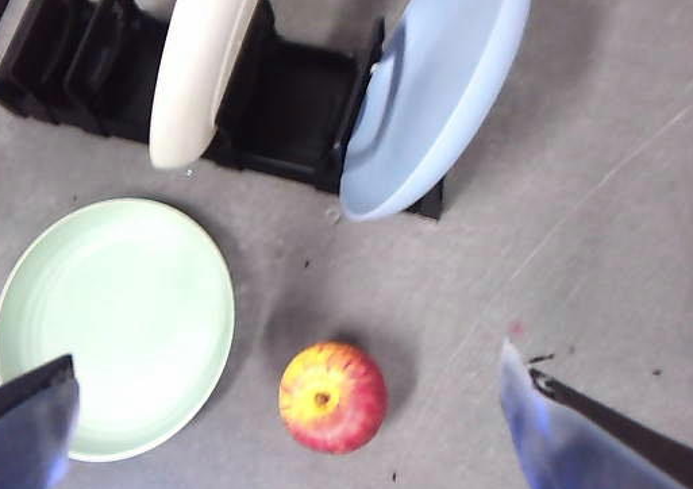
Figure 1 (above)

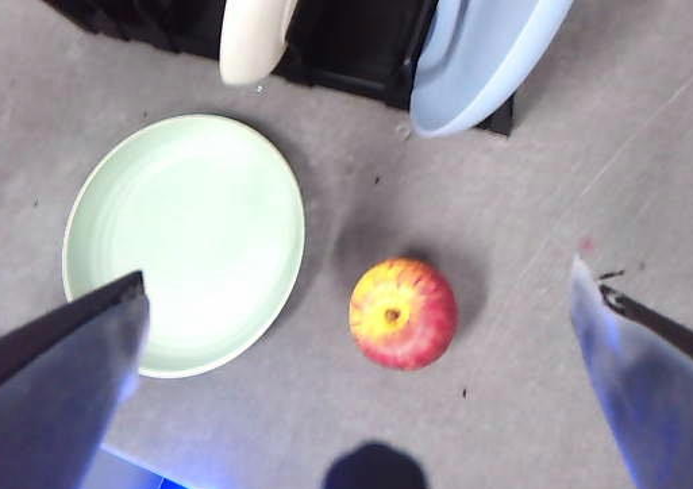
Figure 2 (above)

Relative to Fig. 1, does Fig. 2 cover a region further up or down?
Down

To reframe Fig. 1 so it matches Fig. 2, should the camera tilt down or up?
Down

